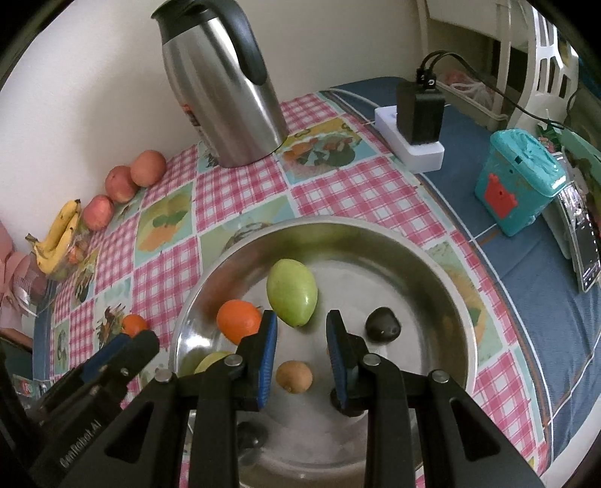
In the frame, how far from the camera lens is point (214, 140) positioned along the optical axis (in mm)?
266

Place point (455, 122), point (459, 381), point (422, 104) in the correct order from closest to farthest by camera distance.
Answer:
point (459, 381), point (422, 104), point (455, 122)

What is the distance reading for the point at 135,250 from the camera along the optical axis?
28.4cm

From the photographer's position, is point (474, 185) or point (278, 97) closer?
point (474, 185)

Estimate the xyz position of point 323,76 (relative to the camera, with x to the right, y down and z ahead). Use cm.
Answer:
(4.8, -36.0, 34.9)

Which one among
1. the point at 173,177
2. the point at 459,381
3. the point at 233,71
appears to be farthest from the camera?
the point at 173,177

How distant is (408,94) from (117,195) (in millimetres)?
501

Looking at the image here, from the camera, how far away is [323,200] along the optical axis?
0.781 ft

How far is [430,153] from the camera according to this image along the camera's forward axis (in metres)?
0.203

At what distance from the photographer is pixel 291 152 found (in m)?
0.287

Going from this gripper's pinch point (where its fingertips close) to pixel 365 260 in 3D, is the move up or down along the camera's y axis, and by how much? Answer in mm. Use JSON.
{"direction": "up", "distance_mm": 35}

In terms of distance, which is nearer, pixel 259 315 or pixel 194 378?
pixel 194 378

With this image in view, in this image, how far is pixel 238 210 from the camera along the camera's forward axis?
26.0cm

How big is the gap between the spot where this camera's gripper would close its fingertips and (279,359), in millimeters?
69

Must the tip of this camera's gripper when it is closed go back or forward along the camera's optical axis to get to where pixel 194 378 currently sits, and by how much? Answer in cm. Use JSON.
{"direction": "back", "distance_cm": 5.8}

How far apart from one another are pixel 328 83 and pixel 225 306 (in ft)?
1.482

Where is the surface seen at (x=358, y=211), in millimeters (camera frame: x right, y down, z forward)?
(59, -47, 221)

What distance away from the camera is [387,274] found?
178mm

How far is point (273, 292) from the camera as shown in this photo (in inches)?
6.75

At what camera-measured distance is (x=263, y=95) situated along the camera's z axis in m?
0.238

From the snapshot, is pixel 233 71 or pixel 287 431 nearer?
pixel 287 431

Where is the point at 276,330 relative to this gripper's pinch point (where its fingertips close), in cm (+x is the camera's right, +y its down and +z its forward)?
(-1.3, 0.0, -1.6)

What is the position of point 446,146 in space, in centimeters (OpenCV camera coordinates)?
(19.7, -15.1, 23.7)

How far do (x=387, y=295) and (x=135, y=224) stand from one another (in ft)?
1.267

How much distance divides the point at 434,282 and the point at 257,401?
0.462 ft

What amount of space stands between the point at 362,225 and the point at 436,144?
0.497ft

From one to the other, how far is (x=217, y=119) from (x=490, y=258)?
34.1 cm
